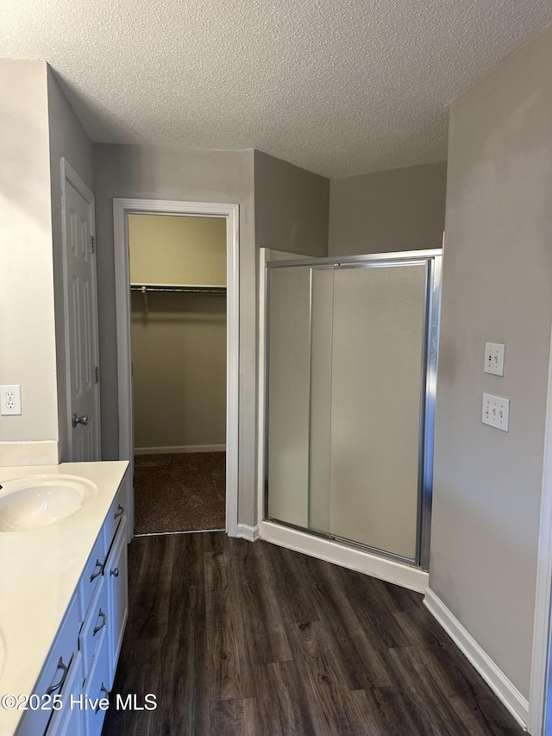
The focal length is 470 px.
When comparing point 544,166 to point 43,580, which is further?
point 544,166

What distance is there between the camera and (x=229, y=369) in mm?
3008

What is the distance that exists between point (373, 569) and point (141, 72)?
268 cm

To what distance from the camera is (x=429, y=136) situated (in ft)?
8.73

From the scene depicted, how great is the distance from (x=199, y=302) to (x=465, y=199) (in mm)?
3043

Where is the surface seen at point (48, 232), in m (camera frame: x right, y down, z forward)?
(-0.92, -0.55, 1.92)

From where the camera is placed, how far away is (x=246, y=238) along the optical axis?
9.61 ft

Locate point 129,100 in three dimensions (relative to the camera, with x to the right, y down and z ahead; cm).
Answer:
(-68, -125, 221)

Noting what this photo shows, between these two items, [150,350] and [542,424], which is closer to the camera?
[542,424]

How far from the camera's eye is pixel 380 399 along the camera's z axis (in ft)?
8.47

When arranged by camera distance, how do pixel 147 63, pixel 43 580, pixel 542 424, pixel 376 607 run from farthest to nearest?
pixel 376 607
pixel 147 63
pixel 542 424
pixel 43 580

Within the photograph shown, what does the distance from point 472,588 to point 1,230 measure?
2.44 meters

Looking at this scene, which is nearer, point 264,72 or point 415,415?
point 264,72

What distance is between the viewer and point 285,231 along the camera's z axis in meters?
3.15

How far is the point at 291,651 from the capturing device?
203 cm

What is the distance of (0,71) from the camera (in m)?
1.86

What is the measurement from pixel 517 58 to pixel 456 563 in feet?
6.79

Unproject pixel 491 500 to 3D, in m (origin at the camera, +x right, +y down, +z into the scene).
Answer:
(0.86, 0.53, 1.89)

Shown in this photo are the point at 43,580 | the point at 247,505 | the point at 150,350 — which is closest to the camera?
the point at 43,580

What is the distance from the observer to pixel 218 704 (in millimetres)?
1753

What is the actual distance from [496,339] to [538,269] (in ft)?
1.06

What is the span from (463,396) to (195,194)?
1.94 metres

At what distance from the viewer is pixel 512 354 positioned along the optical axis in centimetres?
175
